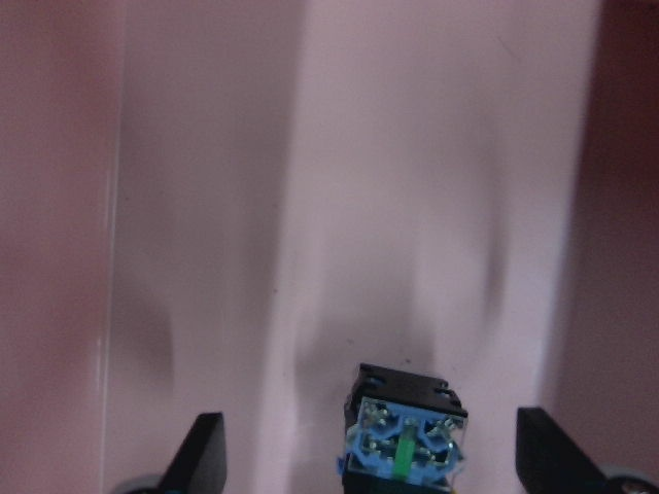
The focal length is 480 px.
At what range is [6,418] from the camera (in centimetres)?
13.1

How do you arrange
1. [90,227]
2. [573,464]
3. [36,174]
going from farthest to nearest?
[90,227] → [36,174] → [573,464]

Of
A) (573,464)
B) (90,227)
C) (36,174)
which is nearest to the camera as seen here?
(573,464)

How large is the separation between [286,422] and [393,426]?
0.156 ft

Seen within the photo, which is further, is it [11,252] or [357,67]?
[357,67]

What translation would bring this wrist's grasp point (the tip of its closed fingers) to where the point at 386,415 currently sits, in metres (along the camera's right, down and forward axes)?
(0.005, -0.007, -0.015)

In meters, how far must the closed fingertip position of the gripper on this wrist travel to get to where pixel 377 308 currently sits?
0.038

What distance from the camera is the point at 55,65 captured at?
0.135m

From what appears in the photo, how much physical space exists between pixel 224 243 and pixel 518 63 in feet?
0.384

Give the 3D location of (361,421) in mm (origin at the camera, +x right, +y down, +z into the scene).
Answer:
(9, 53, 146)

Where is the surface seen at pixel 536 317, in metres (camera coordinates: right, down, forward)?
(0.073, 0.025, 0.170)

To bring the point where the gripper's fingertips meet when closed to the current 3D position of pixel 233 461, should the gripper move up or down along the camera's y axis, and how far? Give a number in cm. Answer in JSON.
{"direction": "down", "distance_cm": 2.1}

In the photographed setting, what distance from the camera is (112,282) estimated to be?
0.169m

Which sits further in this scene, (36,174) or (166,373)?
(166,373)

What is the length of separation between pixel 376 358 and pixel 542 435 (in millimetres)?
61

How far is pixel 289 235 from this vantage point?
168 mm

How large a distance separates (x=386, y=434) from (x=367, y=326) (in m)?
0.039

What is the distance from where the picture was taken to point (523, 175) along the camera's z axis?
0.165 m

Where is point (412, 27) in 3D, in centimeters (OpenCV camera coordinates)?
(2.7, -7.4, 15.9)

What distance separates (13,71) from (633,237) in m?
0.196

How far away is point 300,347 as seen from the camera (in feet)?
0.565

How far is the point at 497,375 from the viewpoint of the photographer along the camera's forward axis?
0.173 metres

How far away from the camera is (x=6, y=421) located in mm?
131

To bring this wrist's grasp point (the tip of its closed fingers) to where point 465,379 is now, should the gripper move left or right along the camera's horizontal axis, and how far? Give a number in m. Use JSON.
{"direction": "right", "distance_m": 0.037}

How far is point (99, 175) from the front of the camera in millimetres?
160

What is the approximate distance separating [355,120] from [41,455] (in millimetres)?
146
